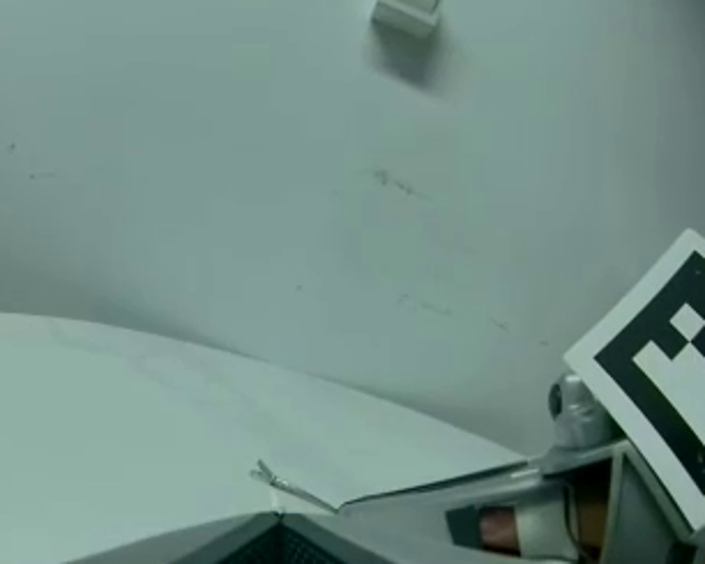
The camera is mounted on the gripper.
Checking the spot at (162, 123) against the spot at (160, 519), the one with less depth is the spot at (160, 519).
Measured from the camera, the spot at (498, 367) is 594 millimeters away.
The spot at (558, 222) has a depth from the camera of 581 millimeters.
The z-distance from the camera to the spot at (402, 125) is 500 millimeters.
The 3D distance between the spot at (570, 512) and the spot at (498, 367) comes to 537 millimeters.
